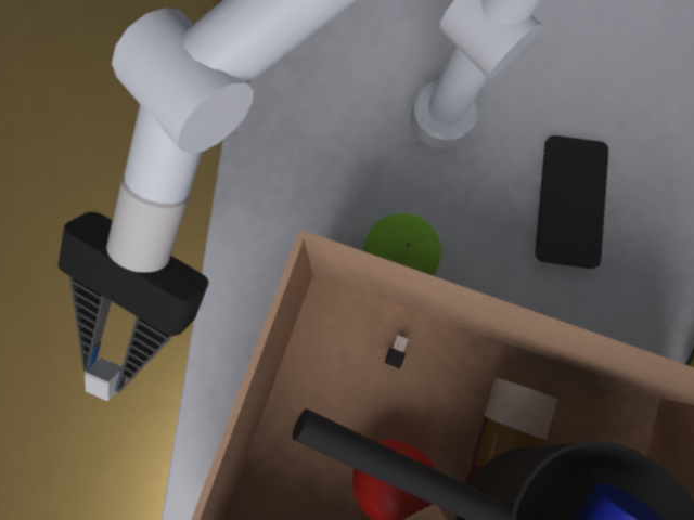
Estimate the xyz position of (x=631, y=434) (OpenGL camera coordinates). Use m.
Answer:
(0.297, -0.183, -0.555)

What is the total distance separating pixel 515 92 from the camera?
0.61 meters

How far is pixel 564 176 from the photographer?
23.10 inches

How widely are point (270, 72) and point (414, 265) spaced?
0.29 meters

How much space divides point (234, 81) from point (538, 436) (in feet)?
1.37

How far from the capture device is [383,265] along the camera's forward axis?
1.152 ft

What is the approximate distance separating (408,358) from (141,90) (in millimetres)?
386

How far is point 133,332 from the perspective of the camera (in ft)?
1.28

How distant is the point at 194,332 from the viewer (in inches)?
21.89

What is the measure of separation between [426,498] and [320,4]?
316 millimetres

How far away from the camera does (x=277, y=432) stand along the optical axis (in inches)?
21.32

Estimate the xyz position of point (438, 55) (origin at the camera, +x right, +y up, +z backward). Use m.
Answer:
(0.106, 0.239, -0.611)

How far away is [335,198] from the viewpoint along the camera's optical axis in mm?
583

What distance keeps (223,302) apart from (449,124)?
310 millimetres

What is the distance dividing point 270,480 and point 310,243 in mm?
301

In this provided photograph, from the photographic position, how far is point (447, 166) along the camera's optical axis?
1.944 ft

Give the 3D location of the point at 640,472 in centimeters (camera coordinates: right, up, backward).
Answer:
(23.8, -17.3, -43.1)

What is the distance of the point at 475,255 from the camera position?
579mm
